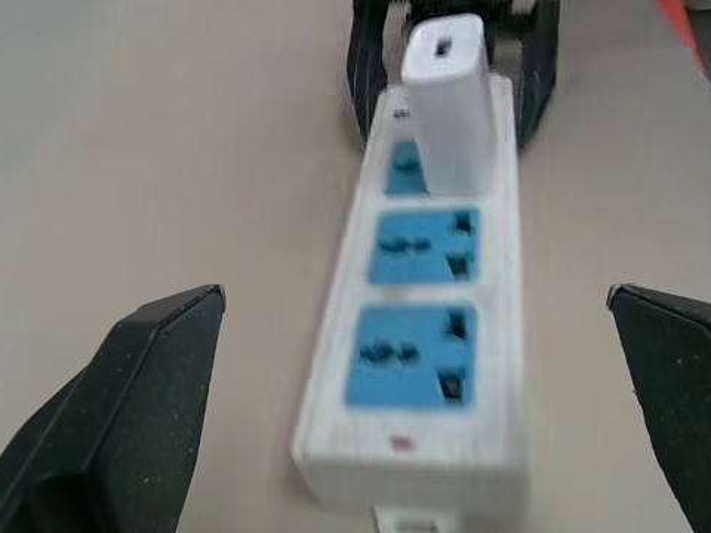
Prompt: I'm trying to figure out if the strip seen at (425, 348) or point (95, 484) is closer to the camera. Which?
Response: I'd say point (95, 484).

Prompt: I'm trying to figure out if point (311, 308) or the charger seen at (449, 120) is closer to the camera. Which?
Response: I'd say the charger seen at (449, 120).

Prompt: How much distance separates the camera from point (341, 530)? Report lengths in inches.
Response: I'd say 6.5 in.

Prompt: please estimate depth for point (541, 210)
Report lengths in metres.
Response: The camera is 0.231 m from point (541, 210).

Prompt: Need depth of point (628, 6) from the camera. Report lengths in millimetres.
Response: Estimated at 321 mm.

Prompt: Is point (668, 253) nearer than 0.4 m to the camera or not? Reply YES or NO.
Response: YES

